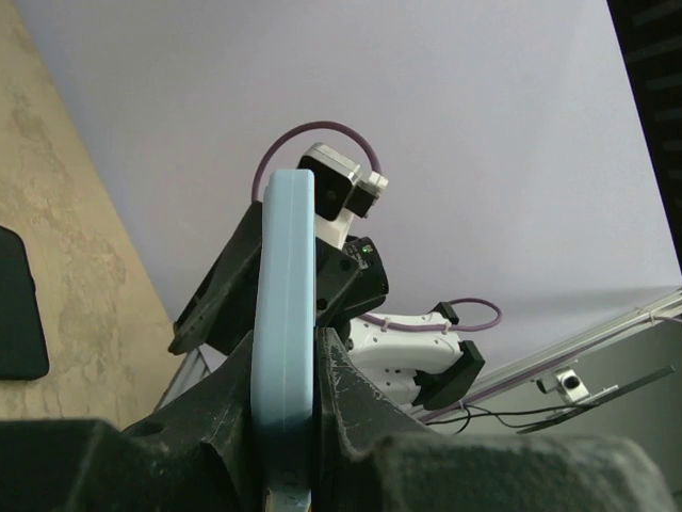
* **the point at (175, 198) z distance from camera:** 785 mm.
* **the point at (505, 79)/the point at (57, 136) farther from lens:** The point at (505, 79).
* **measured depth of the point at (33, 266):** 462 mm.
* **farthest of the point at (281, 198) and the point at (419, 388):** The point at (419, 388).
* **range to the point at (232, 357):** 112 mm.
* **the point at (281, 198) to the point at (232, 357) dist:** 41 mm.
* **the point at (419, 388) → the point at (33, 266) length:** 464 mm.
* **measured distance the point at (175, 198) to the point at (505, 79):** 611 mm.
